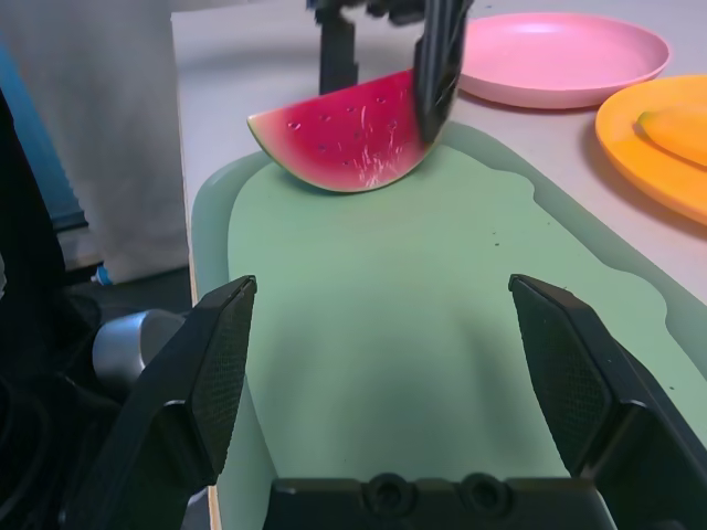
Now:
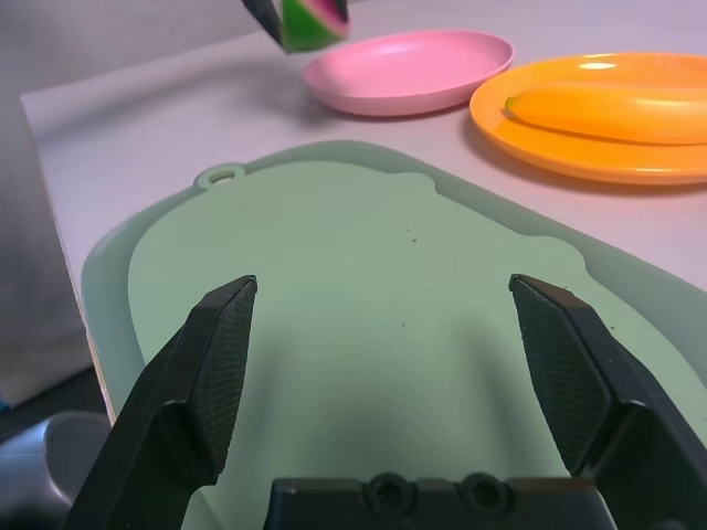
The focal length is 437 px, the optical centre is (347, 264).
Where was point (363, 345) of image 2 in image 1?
[419, 330]
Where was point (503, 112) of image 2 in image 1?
[633, 126]
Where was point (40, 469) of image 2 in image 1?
[134, 349]
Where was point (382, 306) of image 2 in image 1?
[446, 299]
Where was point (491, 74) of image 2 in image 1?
[634, 81]
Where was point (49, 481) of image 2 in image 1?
[139, 359]
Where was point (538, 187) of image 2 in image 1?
[643, 219]
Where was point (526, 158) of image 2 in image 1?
[640, 185]
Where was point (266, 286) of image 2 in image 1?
[347, 252]
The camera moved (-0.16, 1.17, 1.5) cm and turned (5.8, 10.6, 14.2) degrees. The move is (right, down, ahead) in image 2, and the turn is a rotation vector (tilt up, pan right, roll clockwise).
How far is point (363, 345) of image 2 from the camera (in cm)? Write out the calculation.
Match in image 1: (419, 330)
Lens distortion: small
Without the rotation = (419, 330) rotated by (-5.8, -10.6, -14.2) degrees = (358, 364)
Disparity in y = 364 − 345 = 19 px
Pixels from centre = 364 − 264 = 100 px
Depth = (focal length × move down − pixels from centre × move ahead) ÷ disparity = (437 × 1.17 − 100 × 1.5) ÷ 19 = (511.29 − 150) ÷ 19 = 361.29 ÷ 19 = 19.0 cm
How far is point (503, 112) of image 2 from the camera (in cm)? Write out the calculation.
Match in image 1: (633, 126)
Lens distortion: small
Without the rotation = (633, 126) rotated by (-5.8, -10.6, -14.2) degrees = (492, 134)
Disparity in y = 134 − 112 = 22 px
Pixels from centre = 134 − 264 = -130 px
Depth = (focal length × move down − pixels from centre × move ahead) ÷ disparity = (437 × 1.17 − (-130) × 1.5) ÷ 22 = (511.29 − (-195)) ÷ 22 = 706.29 ÷ 22 = 32.1 cm
